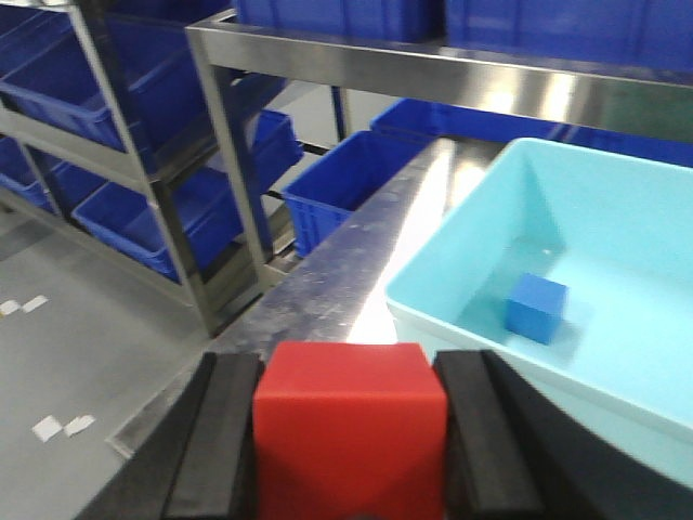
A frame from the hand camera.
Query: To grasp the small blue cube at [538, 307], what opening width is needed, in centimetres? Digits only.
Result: 4
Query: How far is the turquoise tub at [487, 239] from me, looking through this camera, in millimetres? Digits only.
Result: 461
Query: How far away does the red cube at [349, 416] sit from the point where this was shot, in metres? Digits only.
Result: 0.09
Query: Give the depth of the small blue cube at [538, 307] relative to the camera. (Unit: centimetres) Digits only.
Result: 40
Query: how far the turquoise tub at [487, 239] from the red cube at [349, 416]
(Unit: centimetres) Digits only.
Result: 39
